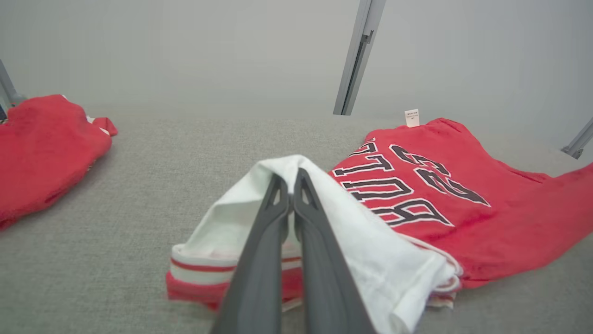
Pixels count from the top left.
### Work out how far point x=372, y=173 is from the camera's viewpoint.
22.8 cm

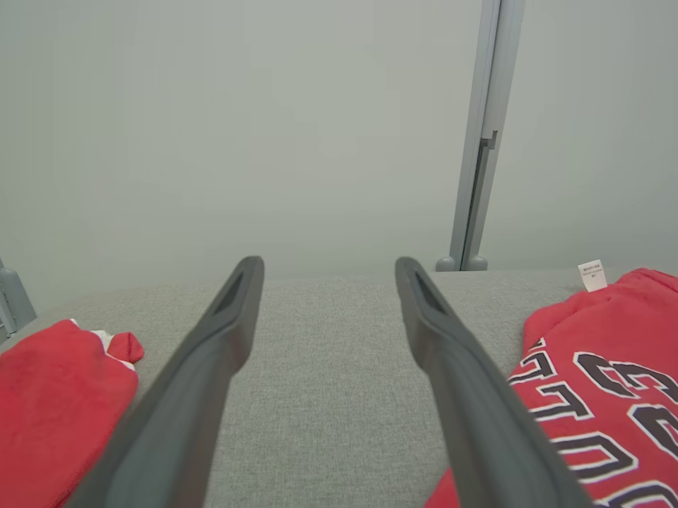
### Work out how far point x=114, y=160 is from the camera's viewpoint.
62.7 cm

